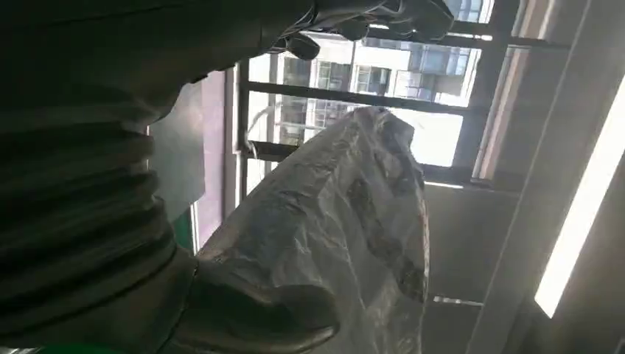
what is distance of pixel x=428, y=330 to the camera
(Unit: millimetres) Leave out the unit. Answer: 3369
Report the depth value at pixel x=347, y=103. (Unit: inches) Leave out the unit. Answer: 112.5
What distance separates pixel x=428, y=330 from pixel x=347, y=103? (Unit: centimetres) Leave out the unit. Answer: 253.5
